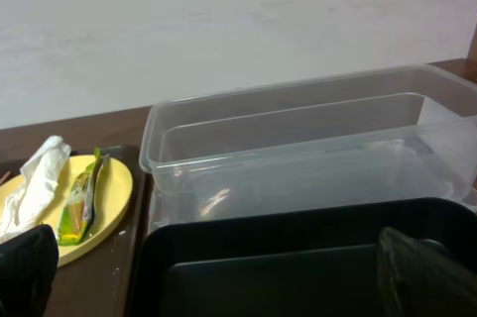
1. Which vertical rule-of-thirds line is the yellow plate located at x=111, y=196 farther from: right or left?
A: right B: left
A
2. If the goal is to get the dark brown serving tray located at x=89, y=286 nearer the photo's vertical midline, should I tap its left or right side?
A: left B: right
A
